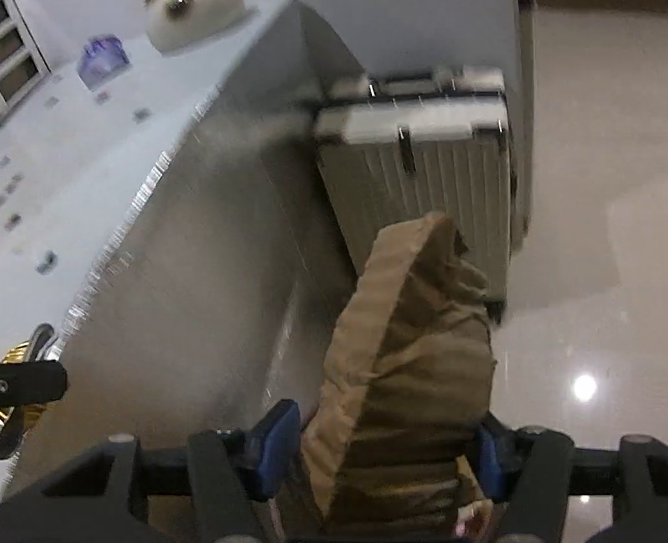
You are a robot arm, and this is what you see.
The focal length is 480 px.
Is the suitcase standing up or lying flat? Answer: The suitcase is standing upright.
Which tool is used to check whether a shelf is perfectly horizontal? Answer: A spirit level
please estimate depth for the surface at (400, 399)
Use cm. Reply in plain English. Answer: In this image, the depth of the surface at (400, 399) is roughly 10 cm.
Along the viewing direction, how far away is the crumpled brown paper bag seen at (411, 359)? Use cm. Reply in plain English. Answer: The z-distance from the camera to the crumpled brown paper bag seen at (411, 359) is 10 cm.
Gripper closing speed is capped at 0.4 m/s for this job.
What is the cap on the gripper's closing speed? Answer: The gripper's closing speed is capped at 0.4 m/s.
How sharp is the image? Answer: Somewhat blurry
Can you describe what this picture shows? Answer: A gripper with blue-padded fingers holds a crumpled brown paper item beside a white-topped surface, with a ribbed suitcase standing on a shiny tiled floor behind it.
